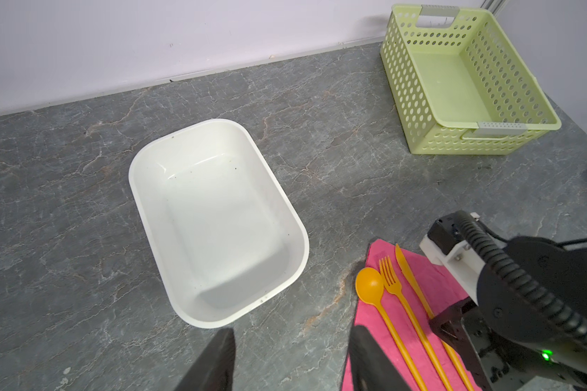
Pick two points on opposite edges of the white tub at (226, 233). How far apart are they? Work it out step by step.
Actual size ≈ 16.3 cm
Edges: (152, 250), (281, 188)
Size in the image = √((281 − 152)² + (250 − 188)²) = 143 px
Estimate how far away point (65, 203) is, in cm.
34.7
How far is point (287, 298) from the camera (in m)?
0.315
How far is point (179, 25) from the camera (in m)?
0.419
